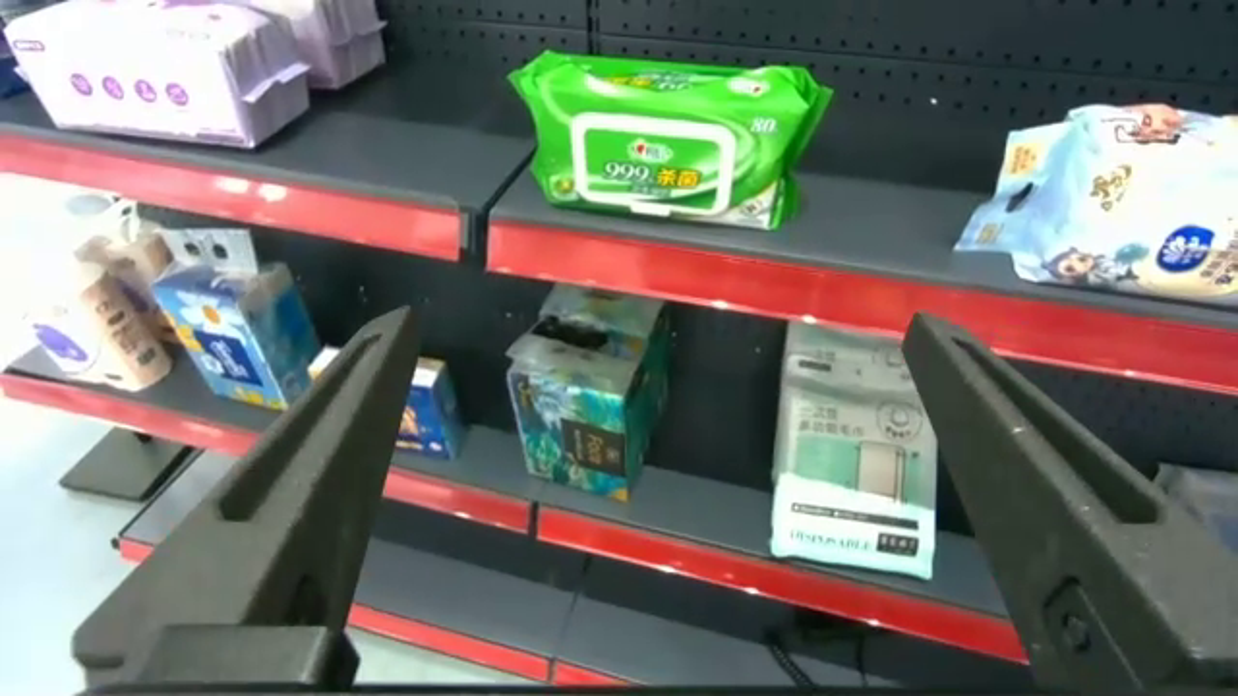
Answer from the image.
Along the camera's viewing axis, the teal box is 0.64 metres out.
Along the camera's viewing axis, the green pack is 0.43 metres out.
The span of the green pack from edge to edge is 0.11 metres.
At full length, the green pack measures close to 0.19 metres.
